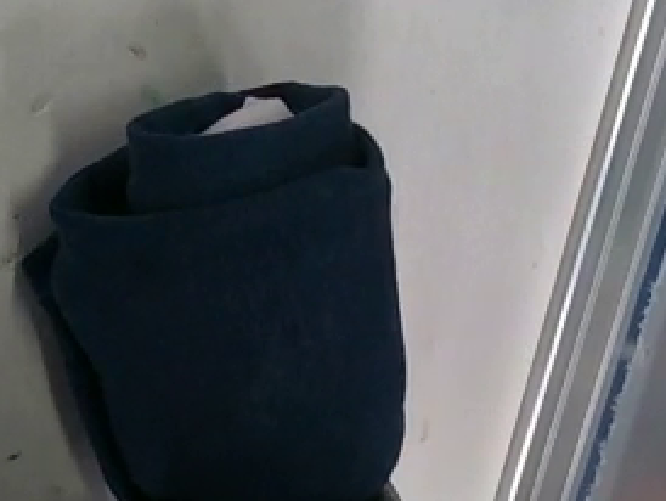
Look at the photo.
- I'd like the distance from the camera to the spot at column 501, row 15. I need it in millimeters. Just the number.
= 191
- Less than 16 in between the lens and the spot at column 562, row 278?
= Yes
